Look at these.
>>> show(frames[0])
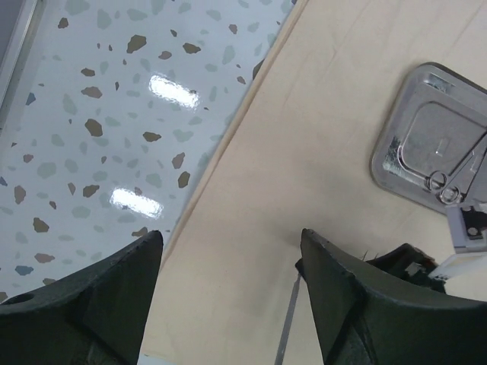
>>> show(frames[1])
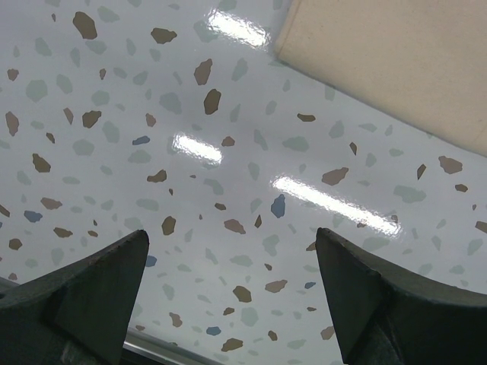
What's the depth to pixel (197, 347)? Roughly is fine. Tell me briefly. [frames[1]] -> Pixel (197, 347) sits about 12 in away.
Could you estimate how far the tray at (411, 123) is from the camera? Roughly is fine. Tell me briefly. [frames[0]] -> The depth is 15 in.
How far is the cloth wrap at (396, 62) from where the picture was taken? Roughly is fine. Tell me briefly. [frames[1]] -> I'd say 8 in.
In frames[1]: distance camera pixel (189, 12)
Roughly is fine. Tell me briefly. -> 8 in from the camera.
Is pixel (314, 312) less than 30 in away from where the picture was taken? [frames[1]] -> yes
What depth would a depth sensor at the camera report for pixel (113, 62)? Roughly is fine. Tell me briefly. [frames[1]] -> That's 9 in.
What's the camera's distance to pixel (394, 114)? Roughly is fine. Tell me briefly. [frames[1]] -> Looks like 9 in.
